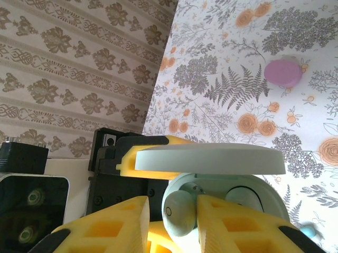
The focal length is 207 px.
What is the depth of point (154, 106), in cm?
65.7
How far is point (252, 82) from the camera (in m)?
0.411
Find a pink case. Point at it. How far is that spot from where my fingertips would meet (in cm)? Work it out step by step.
Where the fingertips would meet: at (173, 204), depth ≈ 9.3 cm
Pink case: at (284, 71), depth ≈ 34.3 cm
Forward = object depth − fingertip depth = 34.3 − 9.3 = 25.0 cm
Right of the fingertips ≈ 18.9 cm
Down from the fingertips ≈ -12.7 cm
Total distance = √(forward² + right² + down²) = √(25.0² + 18.9² + (-12.7)²) = 33.8 cm
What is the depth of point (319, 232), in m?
0.290
